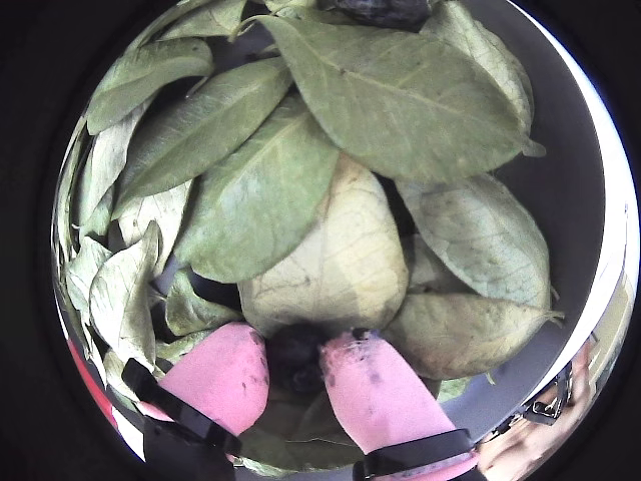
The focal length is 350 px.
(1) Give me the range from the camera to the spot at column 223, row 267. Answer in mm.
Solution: Depth: 104 millimeters.
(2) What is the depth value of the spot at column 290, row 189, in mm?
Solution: I'd say 99 millimeters.
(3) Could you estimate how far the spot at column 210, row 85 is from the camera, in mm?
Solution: 102 millimeters.
